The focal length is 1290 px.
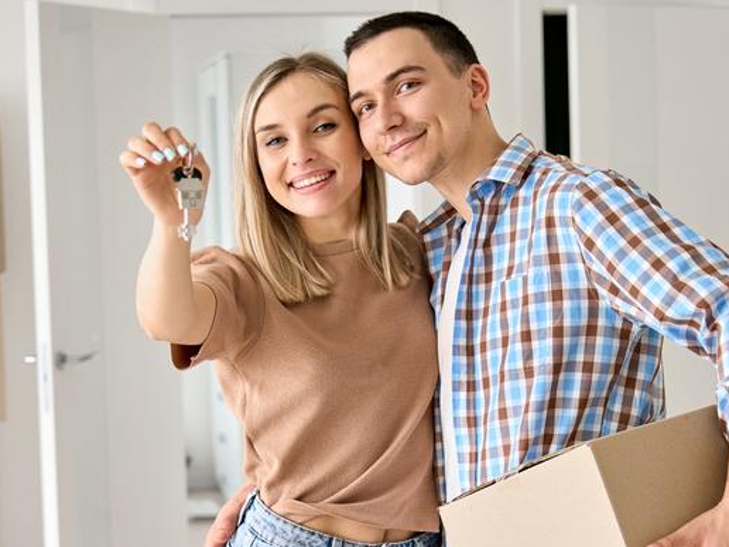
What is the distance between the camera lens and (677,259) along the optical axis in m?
1.26

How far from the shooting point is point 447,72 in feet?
5.47

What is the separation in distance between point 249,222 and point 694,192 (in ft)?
9.49

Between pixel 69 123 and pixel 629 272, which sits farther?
pixel 69 123

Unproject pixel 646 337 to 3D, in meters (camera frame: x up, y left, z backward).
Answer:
(-0.07, -0.32, -1.45)

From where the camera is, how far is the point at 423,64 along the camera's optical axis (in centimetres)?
164

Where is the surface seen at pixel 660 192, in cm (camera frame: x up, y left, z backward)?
(27, -98, -427)

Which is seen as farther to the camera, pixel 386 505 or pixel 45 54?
pixel 45 54

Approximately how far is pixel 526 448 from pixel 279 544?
1.17 ft

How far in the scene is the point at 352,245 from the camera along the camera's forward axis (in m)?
1.72

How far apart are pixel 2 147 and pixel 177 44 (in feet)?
6.63

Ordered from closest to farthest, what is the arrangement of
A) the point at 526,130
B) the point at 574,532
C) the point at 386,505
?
the point at 574,532 → the point at 386,505 → the point at 526,130

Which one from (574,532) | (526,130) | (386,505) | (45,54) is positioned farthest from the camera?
(526,130)

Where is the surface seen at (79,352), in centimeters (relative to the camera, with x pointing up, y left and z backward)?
(-23, 81, -367)

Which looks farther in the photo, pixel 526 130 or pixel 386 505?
pixel 526 130

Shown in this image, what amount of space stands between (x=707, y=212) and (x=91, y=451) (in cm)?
215

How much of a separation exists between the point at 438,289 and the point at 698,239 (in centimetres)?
45

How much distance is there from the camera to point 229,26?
6.03 meters

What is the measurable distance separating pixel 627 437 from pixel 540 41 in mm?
3194

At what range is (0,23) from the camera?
4114 millimetres

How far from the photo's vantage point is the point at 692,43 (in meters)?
4.25

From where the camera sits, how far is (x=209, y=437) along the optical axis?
6087 mm

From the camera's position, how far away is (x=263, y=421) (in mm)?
1642
